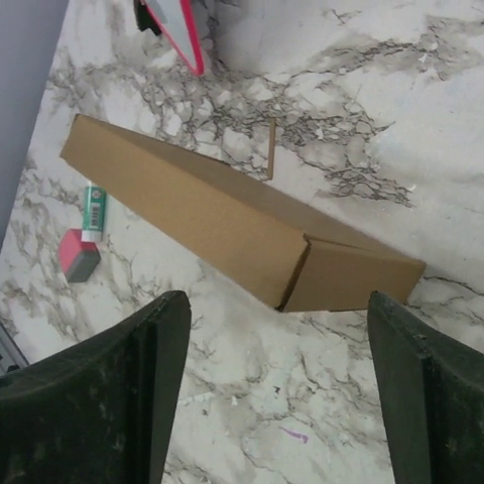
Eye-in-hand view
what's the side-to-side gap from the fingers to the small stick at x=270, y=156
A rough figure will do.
Left by 12 millimetres.

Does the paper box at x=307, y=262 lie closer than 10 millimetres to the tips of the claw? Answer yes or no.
No.

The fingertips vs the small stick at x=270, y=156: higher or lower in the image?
Lower.

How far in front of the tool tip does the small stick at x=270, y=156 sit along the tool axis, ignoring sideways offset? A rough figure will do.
About 197 millimetres.

